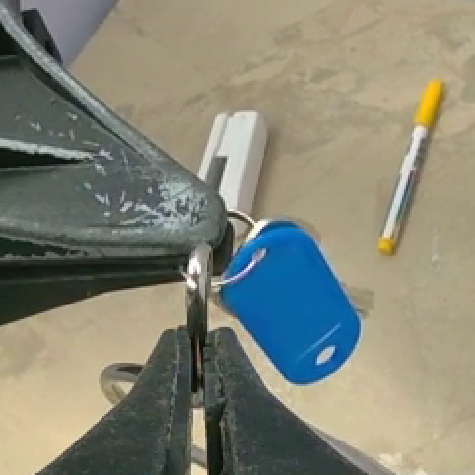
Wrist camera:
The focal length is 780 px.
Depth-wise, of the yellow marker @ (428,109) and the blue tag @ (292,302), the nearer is the blue tag.
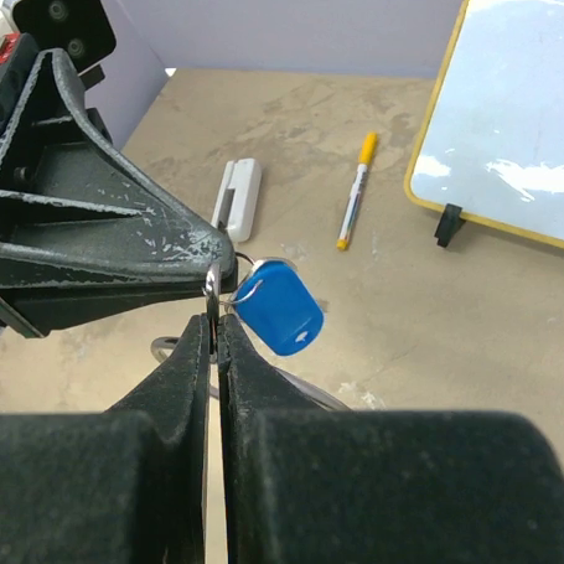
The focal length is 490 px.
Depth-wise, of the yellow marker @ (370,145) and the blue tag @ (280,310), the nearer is the blue tag.
